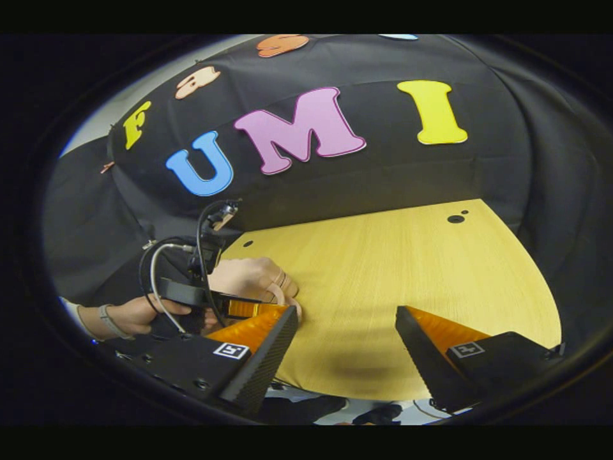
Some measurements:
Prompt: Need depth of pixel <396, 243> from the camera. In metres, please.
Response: Approximately 0.51 metres.

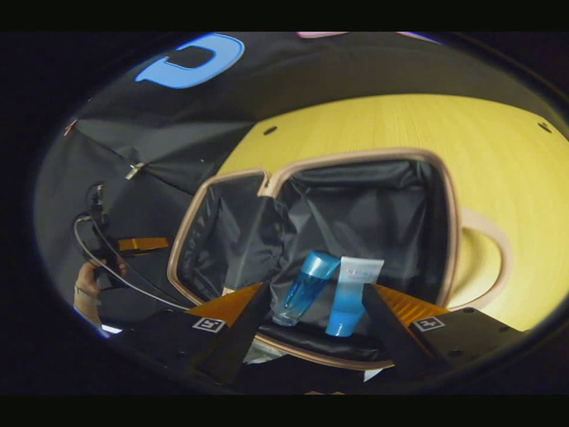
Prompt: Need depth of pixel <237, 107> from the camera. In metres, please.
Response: Approximately 0.46 metres.

